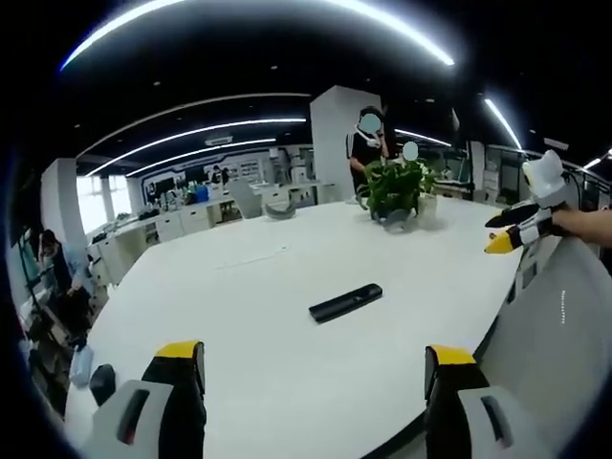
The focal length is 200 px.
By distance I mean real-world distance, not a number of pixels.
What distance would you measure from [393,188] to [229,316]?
2.442 feet

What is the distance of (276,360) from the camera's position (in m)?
0.263

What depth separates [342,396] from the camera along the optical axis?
201mm

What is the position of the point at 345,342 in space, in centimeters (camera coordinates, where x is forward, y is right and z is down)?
(28.9, 4.4, 14.9)

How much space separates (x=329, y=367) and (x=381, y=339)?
0.093 metres

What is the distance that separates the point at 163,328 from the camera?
315 millimetres

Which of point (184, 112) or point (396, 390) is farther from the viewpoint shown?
point (184, 112)

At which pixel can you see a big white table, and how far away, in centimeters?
(287, 382), 22.6 centimeters

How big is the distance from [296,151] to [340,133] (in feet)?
7.482

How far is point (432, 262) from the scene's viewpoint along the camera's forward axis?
48.6cm

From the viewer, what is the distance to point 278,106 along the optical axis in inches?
139.03

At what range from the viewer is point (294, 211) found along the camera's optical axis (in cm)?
108.8

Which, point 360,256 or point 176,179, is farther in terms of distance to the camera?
point 176,179

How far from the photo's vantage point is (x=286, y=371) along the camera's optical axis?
24.5 centimetres

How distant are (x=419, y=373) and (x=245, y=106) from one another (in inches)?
181.02

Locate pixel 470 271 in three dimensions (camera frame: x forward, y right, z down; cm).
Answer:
(41.3, 40.0, 6.2)

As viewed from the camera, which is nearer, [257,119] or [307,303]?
[307,303]

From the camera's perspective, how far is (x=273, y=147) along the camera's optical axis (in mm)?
4704
